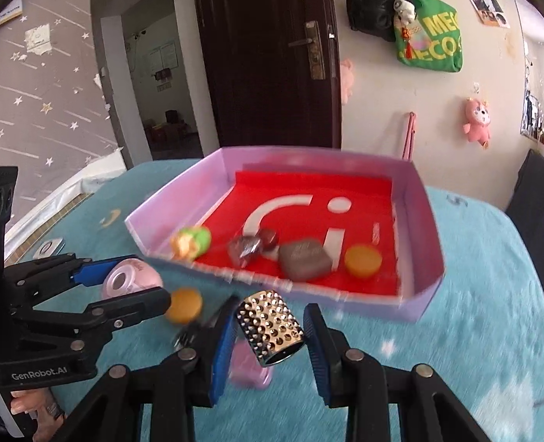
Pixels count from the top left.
Input: Quick sanity check: the gold studded cylinder near (270, 331) more than 0.04 m out from the camera? Write 1 for yes and 0 for no.
Output: 1
Input: From the grey case near (303, 260), how far is the yellow-green toy near (190, 242)?
Output: around 0.119 m
Input: Estimate the distance between the camera and the surface at (368, 243).
Output: around 0.257 m
Input: Along the viewing direction, how far away is the yellow-green toy near (190, 242)?
Output: around 0.242 m
Input: Which is closer to the camera if you compare the grey case near (303, 260) and the surface at (325, 385)?
Output: the surface at (325, 385)
Input: If I drew a straight line from the orange disc near (362, 261) to the glittery bottle near (245, 247), how long would it be?
Output: around 0.116 m
Input: From where this photo was taken, how far away is the orange disc near (362, 261)?
Output: around 0.213 m
